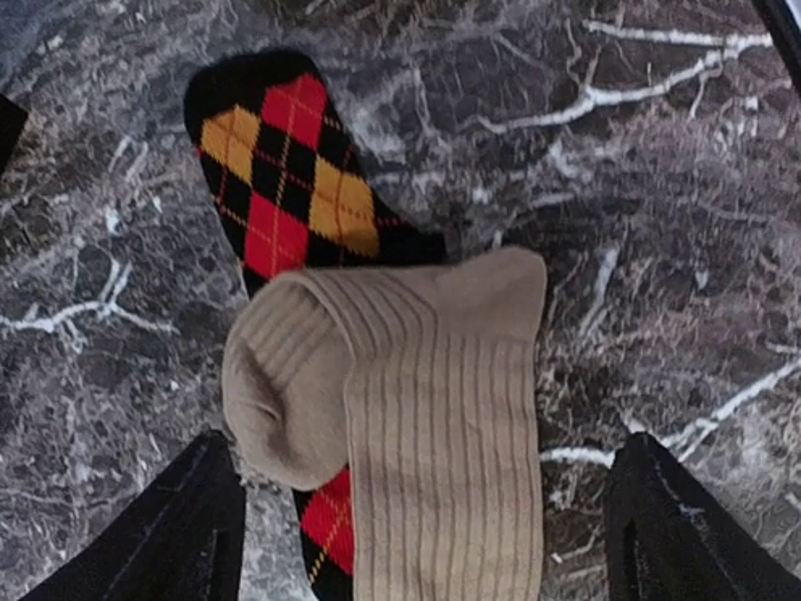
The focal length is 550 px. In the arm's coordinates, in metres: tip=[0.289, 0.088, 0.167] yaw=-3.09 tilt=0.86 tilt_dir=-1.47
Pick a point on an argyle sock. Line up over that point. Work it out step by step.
Argyle sock: at (296, 201)
Where the gripper would land: (448, 436)
Gap right in the picture ≈ -0.071 m
Gap up in the picture ≈ 0.106 m
Picture right, in the arm's axes = (cos(yaw), sin(yaw)) = (cos(-3.09), sin(-3.09)) = (-0.999, -0.052)
Picture up, in the arm's axes = (-sin(yaw), cos(yaw)) = (0.052, -0.999)
Move = gap right * picture right + gap up * picture up = -0.071 * (-0.999, -0.052) + 0.106 * (0.052, -0.999) = (0.076, -0.102) m
New position = tip + move = (0.289, 0.088) + (0.076, -0.102) = (0.365, -0.014) m
Length of the move = sqrt(0.076^2 + (-0.102)^2) = 0.127 m
Lined up to begin with (within 0.02 m)? 0.127 >= 0.02, so no
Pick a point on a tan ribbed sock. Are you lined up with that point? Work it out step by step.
Tan ribbed sock: at (396, 370)
Where the gripper would land: (448, 436)
Gap right in the picture ≈ -0.021 m
Gap up in the picture ≈ 0.026 m
Picture right, in the arm's axes = (cos(yaw), sin(yaw)) = (cos(-3.09), sin(-3.09)) = (-0.999, -0.052)
Picture up, in the arm's axes = (-sin(yaw), cos(yaw)) = (0.052, -0.999)
Move = gap right * picture right + gap up * picture up = -0.021 * (-0.999, -0.052) + 0.026 * (0.052, -0.999) = (0.022, -0.025) m
New position = tip + move = (0.289, 0.088) + (0.022, -0.025) = (0.311, 0.063) m
Length of the move = sqrt(0.022^2 + (-0.025)^2) = 0.033 m
Lined up (within 0.02 m)? 0.033 >= 0.02, so no
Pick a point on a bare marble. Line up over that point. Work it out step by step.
Bare marble: at (566, 88)
Where the gripper would land: (448, 436)
Gap right in the picture ≈ 0.061 m
Gap up in the picture ≈ 0.167 m
Picture right, in the arm's axes = (cos(yaw), sin(yaw)) = (cos(-3.09), sin(-3.09)) = (-0.999, -0.052)
Picture up, in the arm's axes = (-sin(yaw), cos(yaw)) = (0.052, -0.999)
Move = gap right * picture right + gap up * picture up = 0.061 * (-0.999, -0.052) + 0.167 * (0.052, -0.999) = (-0.052, -0.170) m
New position = tip + move = (0.289, 0.088) + (-0.052, -0.170) = (0.237, -0.082) m
Length of the move = sqrt((-0.052)^2 + (-0.170)^2) = 0.178 m
Lined up to begin with (within 0.02 m)? 0.178 >= 0.02, so no
